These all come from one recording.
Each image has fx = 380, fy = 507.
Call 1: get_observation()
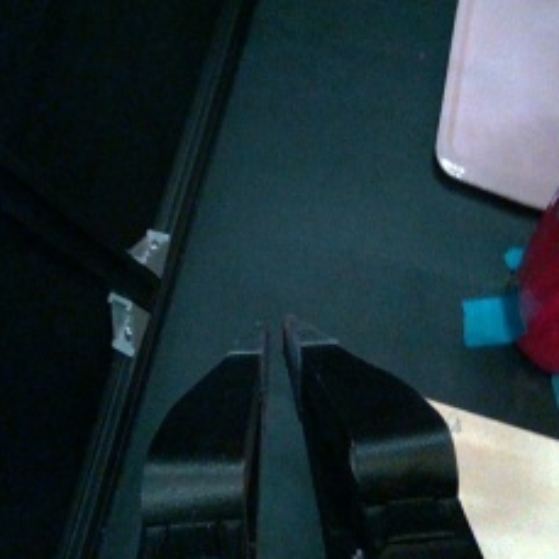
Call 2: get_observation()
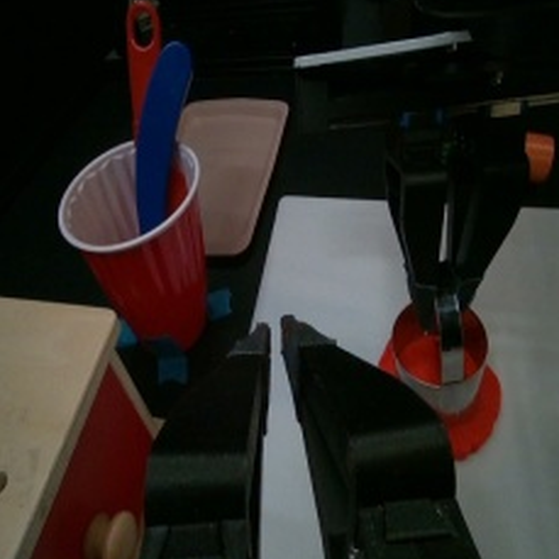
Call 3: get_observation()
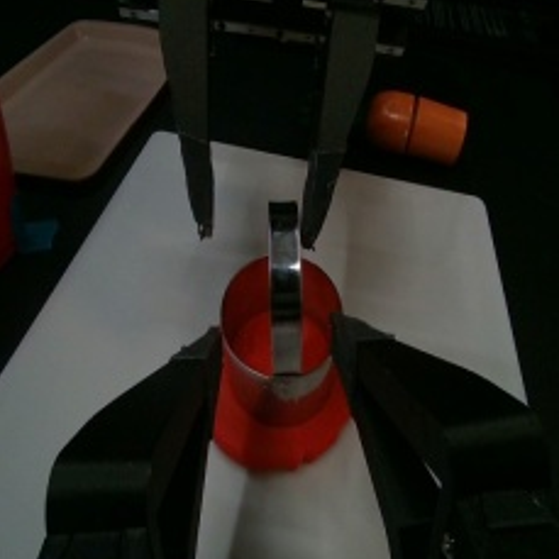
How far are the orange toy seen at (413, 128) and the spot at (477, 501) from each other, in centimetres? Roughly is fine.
24 cm
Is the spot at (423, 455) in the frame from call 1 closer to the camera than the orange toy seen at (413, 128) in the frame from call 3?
yep
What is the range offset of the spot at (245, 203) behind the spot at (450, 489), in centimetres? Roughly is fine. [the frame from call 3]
19 cm
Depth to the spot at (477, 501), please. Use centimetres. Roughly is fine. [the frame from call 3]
7 cm
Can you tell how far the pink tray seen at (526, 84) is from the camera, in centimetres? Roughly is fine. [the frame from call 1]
29 cm
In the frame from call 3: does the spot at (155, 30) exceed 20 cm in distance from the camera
yep
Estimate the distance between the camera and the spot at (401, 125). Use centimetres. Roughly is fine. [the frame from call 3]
28 cm
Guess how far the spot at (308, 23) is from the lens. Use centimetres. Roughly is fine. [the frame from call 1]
35 cm
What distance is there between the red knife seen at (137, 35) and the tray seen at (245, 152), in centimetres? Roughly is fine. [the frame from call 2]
18 cm
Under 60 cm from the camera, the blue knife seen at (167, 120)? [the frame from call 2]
yep
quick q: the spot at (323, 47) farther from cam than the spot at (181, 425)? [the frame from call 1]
yep
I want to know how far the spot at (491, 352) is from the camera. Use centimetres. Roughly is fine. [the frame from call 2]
27 cm
